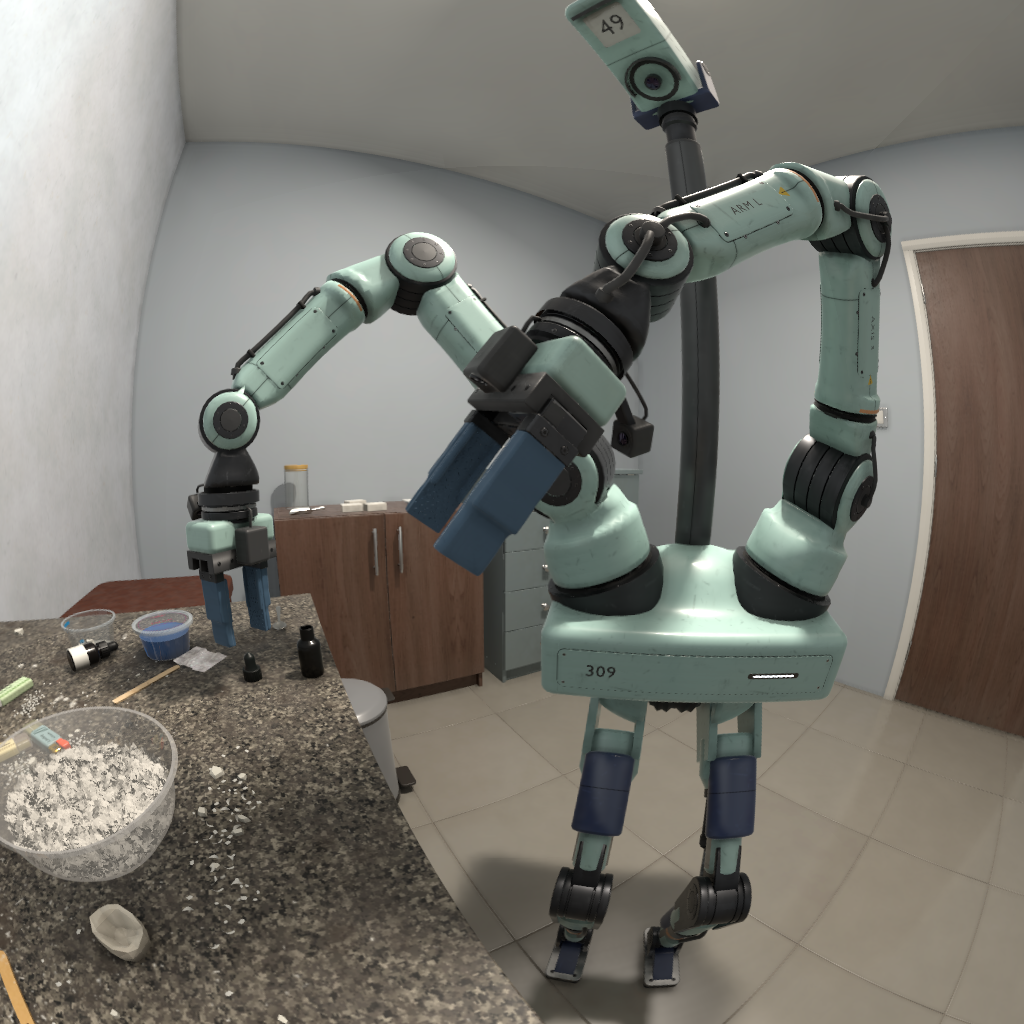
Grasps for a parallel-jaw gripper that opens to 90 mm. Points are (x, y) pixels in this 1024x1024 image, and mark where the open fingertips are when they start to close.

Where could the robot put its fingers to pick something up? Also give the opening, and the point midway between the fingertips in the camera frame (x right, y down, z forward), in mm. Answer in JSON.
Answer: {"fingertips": [[97, 959], [153, 914]], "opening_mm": 53, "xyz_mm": [-211, 232, 86]}

